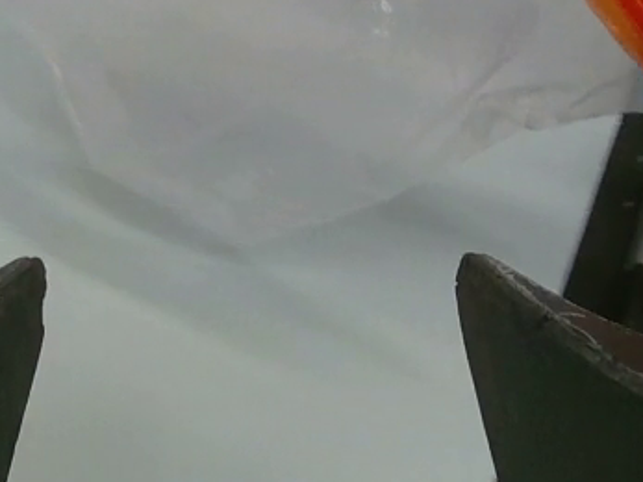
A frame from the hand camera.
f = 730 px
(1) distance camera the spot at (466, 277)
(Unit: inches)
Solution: It's about 5.8 in away.
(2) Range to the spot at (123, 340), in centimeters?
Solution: The depth is 46.2 cm.
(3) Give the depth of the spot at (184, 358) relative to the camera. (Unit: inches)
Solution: Roughly 18.2 in from the viewpoint.
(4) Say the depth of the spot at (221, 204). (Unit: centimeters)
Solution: 50.8 cm or so.
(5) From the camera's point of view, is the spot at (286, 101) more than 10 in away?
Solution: yes
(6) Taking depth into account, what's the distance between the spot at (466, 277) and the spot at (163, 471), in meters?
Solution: ~0.336 m
